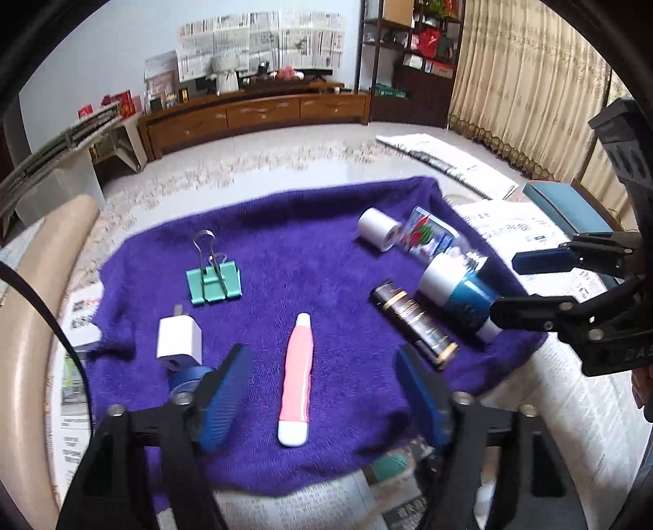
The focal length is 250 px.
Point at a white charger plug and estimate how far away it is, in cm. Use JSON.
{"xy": [180, 334], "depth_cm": 13.9}
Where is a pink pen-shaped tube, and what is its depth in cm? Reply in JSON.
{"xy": [293, 416], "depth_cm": 12.3}
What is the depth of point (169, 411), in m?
0.062
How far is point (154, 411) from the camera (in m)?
0.062
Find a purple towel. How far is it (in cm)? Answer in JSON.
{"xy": [298, 252], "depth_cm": 22.1}
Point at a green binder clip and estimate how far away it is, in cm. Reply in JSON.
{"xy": [214, 282], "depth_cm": 18.2}
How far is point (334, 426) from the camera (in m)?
0.132
